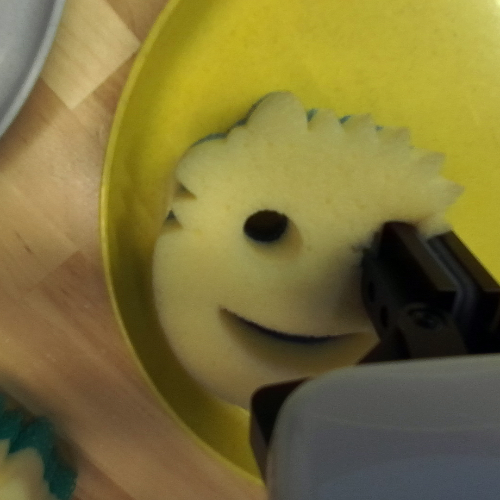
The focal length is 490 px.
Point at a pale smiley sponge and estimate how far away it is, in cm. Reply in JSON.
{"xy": [295, 183], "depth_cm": 14.3}
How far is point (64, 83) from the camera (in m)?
0.171
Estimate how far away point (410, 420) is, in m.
0.069
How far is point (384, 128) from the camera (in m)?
0.141
